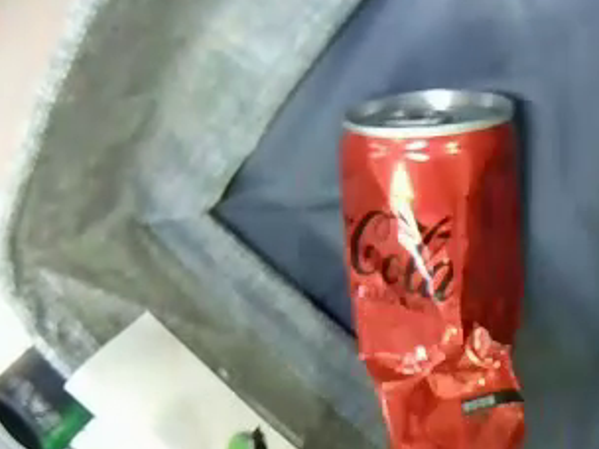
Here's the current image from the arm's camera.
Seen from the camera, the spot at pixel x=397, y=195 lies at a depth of 21.0 centimeters.
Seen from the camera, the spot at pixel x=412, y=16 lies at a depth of 23.2 centimeters.
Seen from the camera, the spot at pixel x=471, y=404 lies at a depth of 21.8 centimeters.
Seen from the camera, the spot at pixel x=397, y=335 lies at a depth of 22.0 centimeters.
